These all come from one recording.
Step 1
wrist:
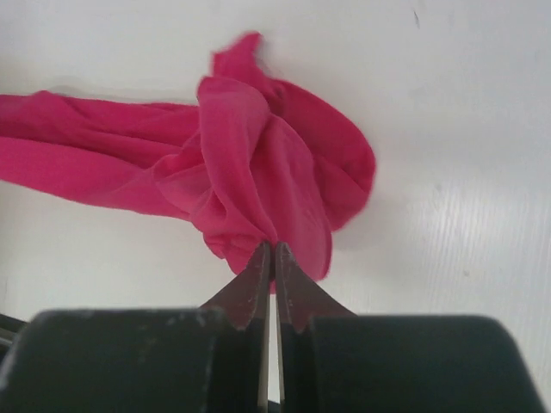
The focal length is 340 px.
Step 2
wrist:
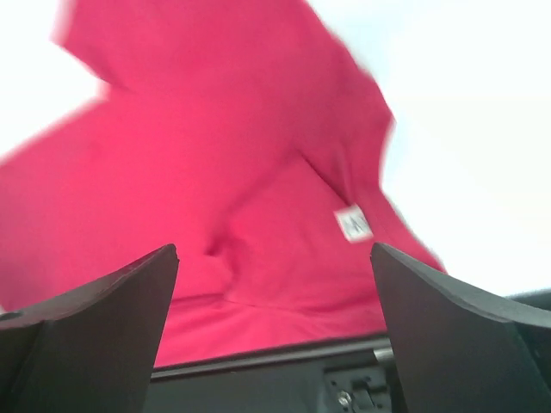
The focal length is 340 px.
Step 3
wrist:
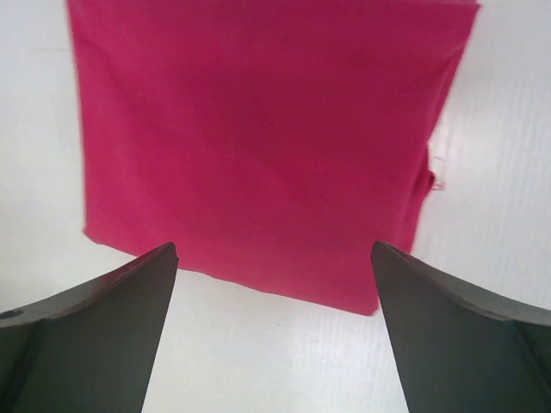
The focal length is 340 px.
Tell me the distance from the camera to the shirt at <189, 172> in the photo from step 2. 14.1in
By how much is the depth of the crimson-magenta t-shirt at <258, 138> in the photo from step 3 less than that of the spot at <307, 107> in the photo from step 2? 3.2in
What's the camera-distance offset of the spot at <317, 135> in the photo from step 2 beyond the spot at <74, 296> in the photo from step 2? 8.6in
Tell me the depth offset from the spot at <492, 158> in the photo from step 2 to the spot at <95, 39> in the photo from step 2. 2.3in
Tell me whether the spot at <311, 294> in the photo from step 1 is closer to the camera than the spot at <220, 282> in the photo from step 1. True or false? True
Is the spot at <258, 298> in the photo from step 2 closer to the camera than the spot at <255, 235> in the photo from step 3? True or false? False
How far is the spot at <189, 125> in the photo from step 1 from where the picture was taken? 14.3in
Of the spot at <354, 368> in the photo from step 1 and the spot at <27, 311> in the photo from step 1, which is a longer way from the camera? The spot at <27, 311> in the photo from step 1
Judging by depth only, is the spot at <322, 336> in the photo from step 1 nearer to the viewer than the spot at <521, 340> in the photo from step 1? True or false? True
